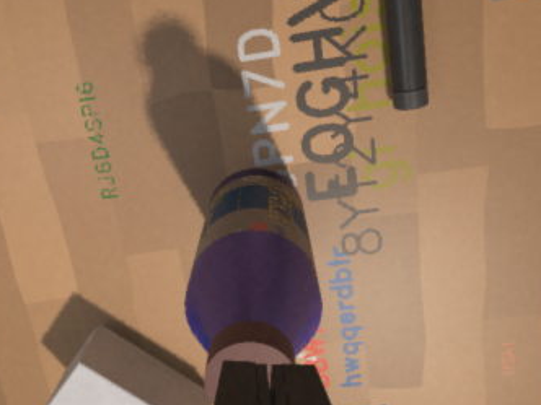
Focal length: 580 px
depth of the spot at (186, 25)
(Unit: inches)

11.7in

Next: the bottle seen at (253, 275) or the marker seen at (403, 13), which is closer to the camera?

the bottle

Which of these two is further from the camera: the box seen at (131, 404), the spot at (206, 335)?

the box seen at (131, 404)

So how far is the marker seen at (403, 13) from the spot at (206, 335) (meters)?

0.179m

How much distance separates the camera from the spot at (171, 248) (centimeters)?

33.9cm

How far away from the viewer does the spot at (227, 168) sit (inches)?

12.7in

